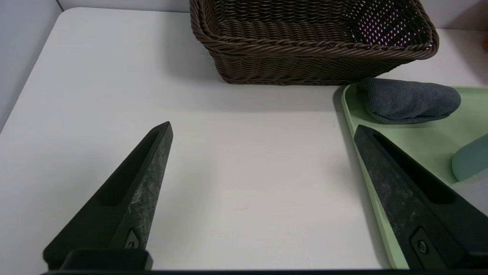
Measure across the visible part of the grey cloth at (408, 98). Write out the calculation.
True size: about 5.6 cm
Opposite edges: (406, 123), (410, 81)
Size in the image = sqrt((410 - 406)^2 + (123 - 81)^2) = 42 px
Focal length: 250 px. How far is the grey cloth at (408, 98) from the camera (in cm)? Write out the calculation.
Distance from the camera = focal length * true size / size in the image = 250 * 5.6 / 42 = 33.3 cm
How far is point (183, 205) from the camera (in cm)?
26.4
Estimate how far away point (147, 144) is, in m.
0.101
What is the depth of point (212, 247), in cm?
24.6
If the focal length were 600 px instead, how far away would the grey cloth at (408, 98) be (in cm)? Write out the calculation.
Distance from the camera = focal length * true size / size in the image = 600 * 5.6 / 42 = 80.0 cm
